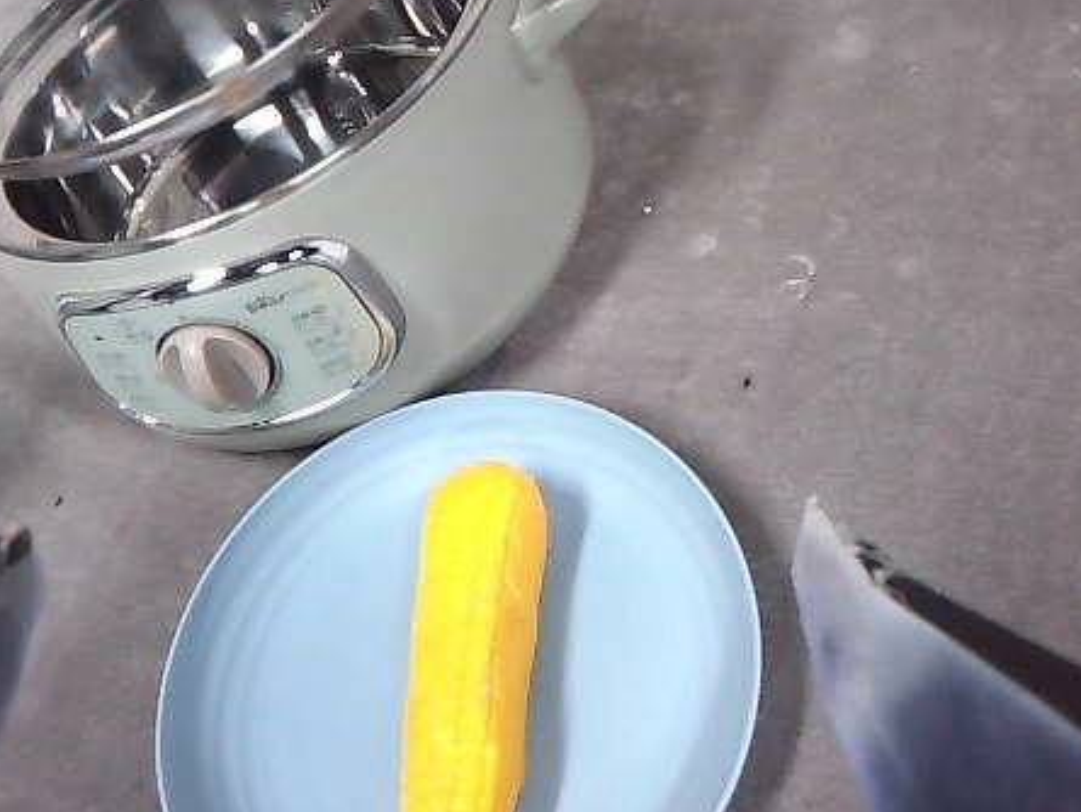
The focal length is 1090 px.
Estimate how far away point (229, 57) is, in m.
0.519
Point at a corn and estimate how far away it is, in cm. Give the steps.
Position in the image: (487, 521)
Edge pixels: (410, 650), (531, 663)
Size in the image = sqrt((531 - 410)**2 + (663 - 650)**2) = 122 px
Real size ~ 3.8 cm
Depth = focal length * real size / size in the image = 1090 * 3.8 / 122 = 34.0 cm
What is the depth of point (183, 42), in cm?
51.1
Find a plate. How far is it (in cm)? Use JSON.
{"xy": [287, 667], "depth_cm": 38.9}
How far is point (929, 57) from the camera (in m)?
0.471
